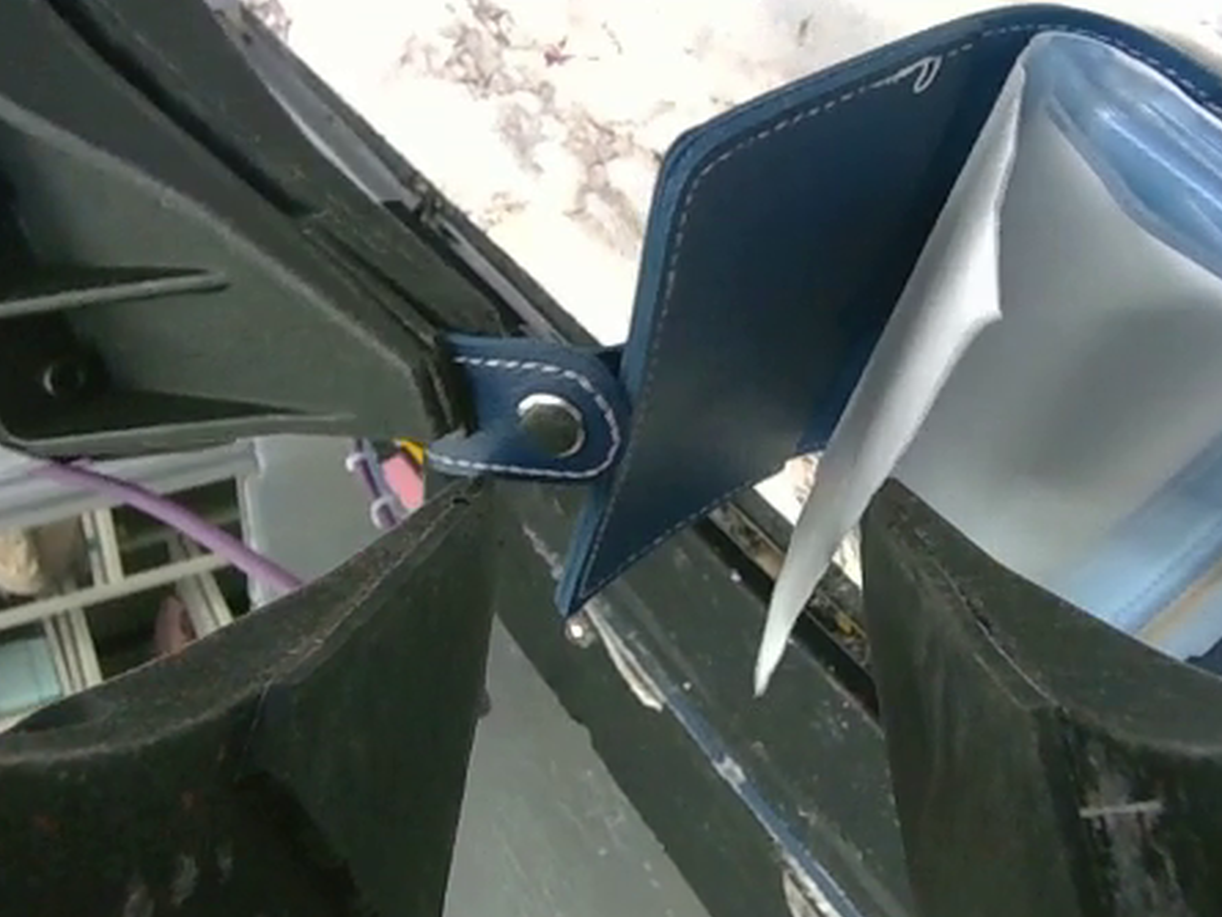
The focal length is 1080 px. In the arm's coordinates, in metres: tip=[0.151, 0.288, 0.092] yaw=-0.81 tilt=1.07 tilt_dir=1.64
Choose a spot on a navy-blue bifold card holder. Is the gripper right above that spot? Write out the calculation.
Navy-blue bifold card holder: pixel (1017, 264)
Spot straight below the gripper: (1045, 395)
Gap right in the image: about -0.007 m
Gap up in the image: about 0.023 m
Image right, in the arm's axes = (cos(yaw), sin(yaw)) = (cos(-0.81), sin(-0.81)) = (0.689, -0.724)
Image up, in the arm's axes = (-sin(yaw), cos(yaw)) = (0.724, 0.689)
Move = gap right * image right + gap up * image up = -0.007 * (0.689, -0.724) + 0.023 * (0.724, 0.689) = (0.012, 0.021) m
Goal = tip + move = (0.151, 0.288) + (0.012, 0.021) = (0.163, 0.309) m
Distance to move = sqrt(0.012^2 + 0.021^2) = 0.024 m
Lined up (within 0.02 m)? 0.024 >= 0.02, so no
